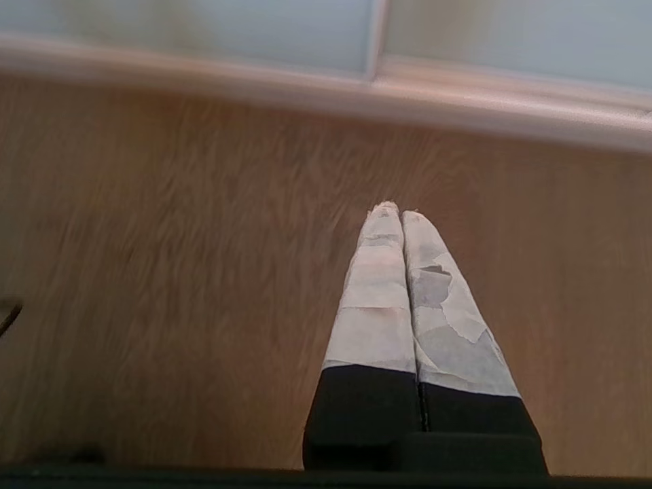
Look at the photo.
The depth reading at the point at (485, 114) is 724 millimetres.
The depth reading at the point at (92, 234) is 731 millimetres.
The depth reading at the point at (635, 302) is 705 millimetres.
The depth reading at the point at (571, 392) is 673 millimetres.
